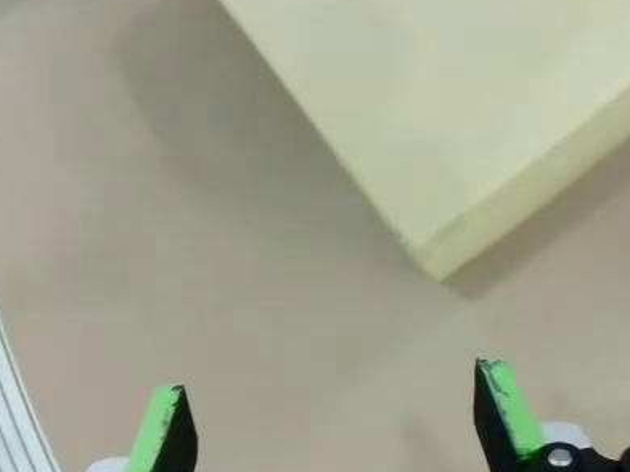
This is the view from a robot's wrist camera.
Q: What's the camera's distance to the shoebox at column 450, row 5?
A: Roughly 25.4 cm
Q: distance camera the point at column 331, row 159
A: Roughly 38.9 cm
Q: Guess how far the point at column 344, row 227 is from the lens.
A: Roughly 37.6 cm
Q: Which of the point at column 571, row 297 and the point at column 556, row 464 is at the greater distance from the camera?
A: The point at column 571, row 297
